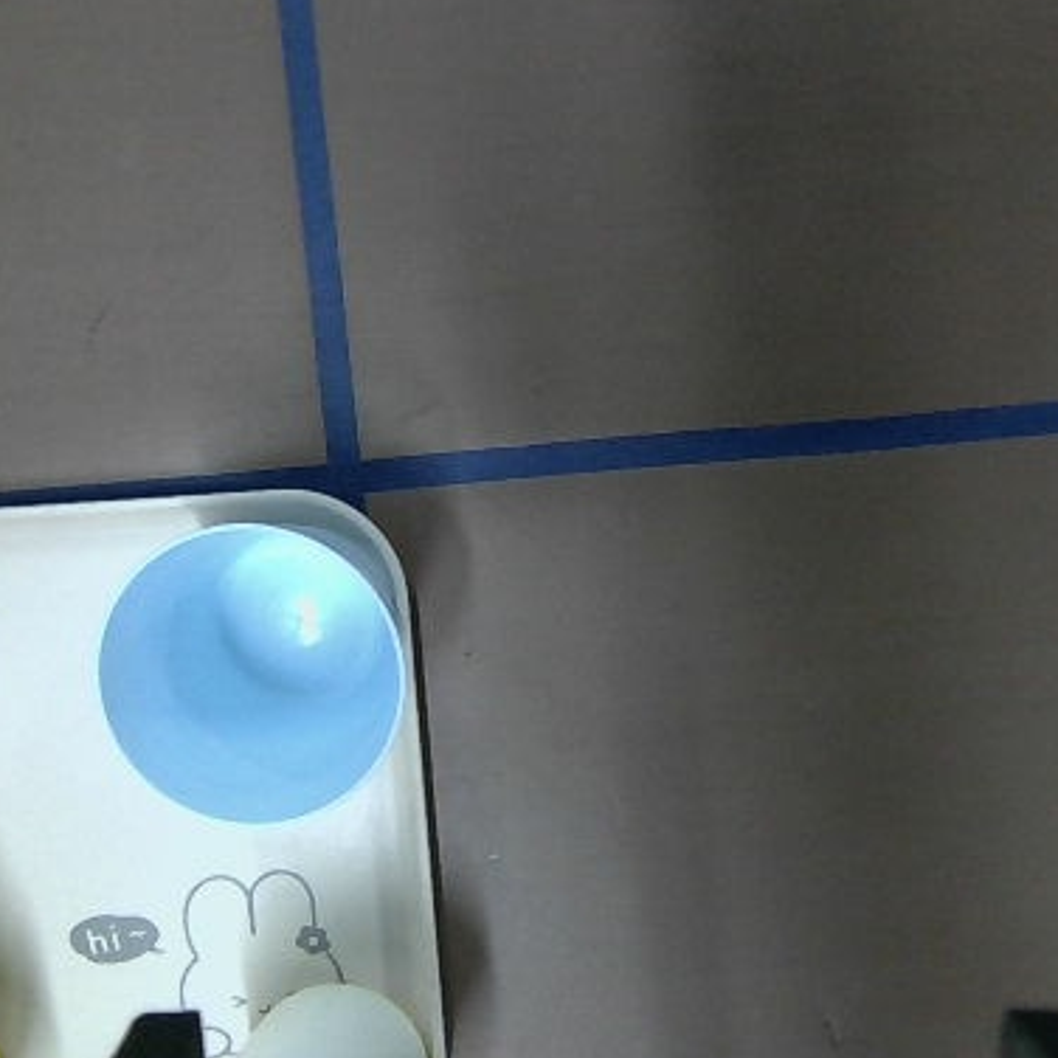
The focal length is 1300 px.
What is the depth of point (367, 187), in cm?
38.2
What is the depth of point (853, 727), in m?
0.408
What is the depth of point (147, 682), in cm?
36.1
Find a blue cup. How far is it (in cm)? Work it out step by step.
Pixel: (254, 668)
Opposite edges: (144, 567), (359, 782)
Size in the image = √((359 − 144)² + (782 − 567)²) = 304 px
Real size ≈ 8.4 cm
Distance = focal length × real size / size in the image = 1300 × 8.4 / 304 = 35.9 cm
